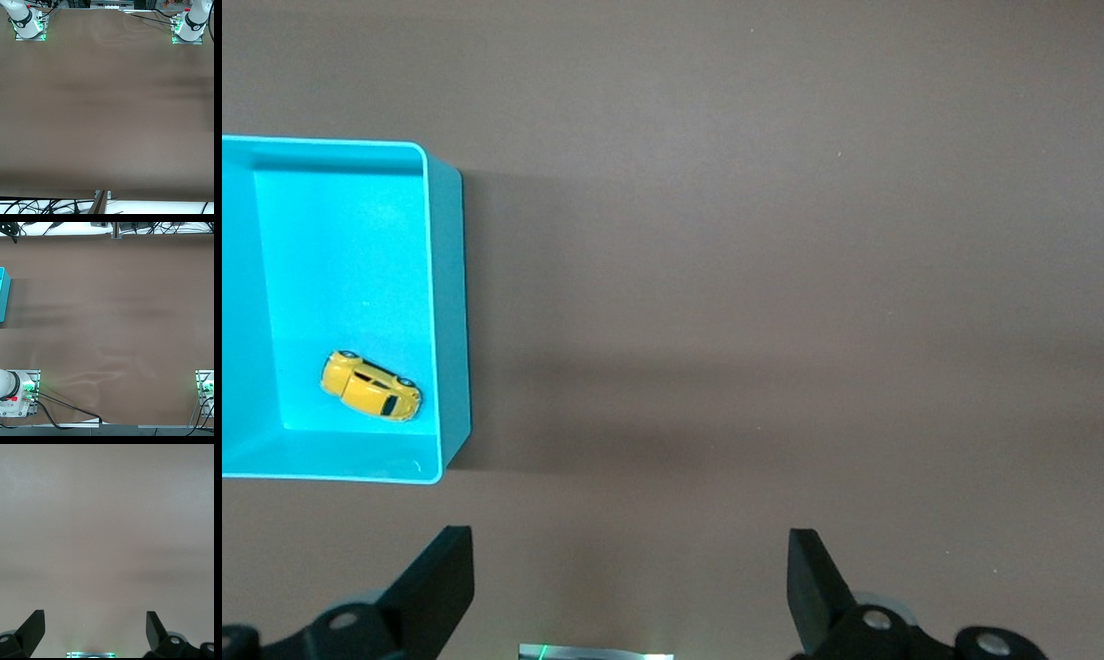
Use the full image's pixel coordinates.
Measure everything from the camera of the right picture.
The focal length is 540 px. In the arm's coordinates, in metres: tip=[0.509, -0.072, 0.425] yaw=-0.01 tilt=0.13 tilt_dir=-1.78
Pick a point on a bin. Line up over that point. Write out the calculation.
Bin: pixel (444, 304)
Spot straight below the gripper: (667, 309)
Gap right in the picture ~ -0.213 m
Gap up in the picture ~ 0.021 m
Picture right, in the arm's axes = (cos(yaw), sin(yaw)) = (cos(-0.01), sin(-0.01)) = (1.000, -0.010)
Picture up, in the arm's axes = (-sin(yaw), cos(yaw)) = (0.010, 1.000)
Move = gap right * picture right + gap up * picture up = -0.213 * (1.000, -0.010) + 0.021 * (0.010, 1.000) = (-0.213, 0.023) m
New position = tip + move = (0.509, -0.072) + (-0.213, 0.023) = (0.296, -0.049) m
Length of the move = sqrt((-0.213)**2 + 0.023**2) = 0.214 m
Lined up to begin with (within 0.02 m)? 0.214 >= 0.02, so no
